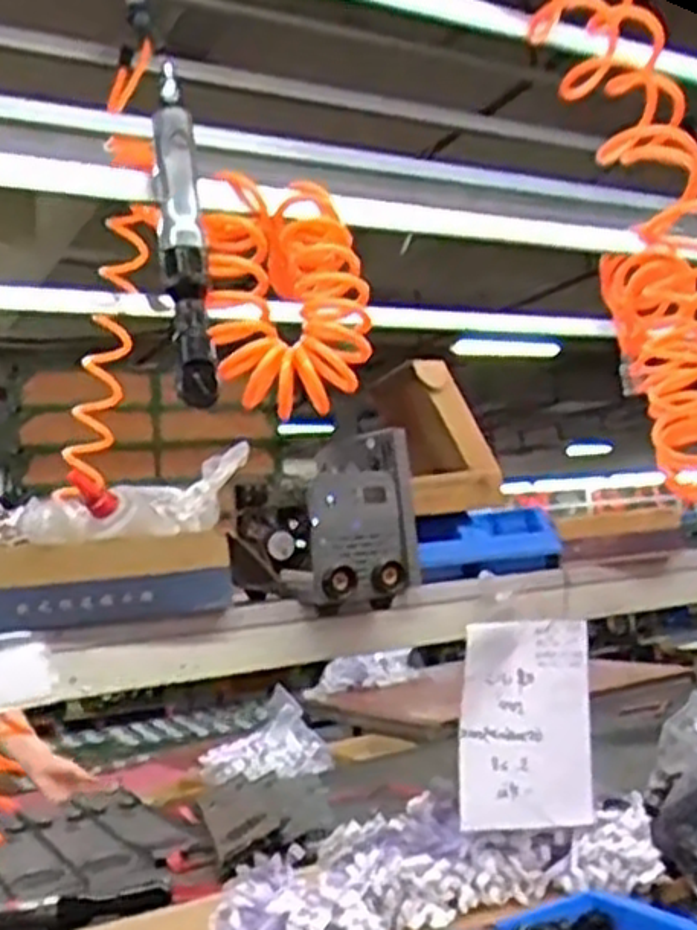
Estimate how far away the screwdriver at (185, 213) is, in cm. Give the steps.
Opposite edges: (165, 64), (198, 408)
Actual span across the line of sight ≈ 29.5 cm
Span in pixels = √((198 − 165)² + (408 − 64)²) = 346 px
Focal length ≈ 990 px
Depth = focal length × actual span ÷ span in pixels = 990 × 29.5 ÷ 346 = 84.4 cm
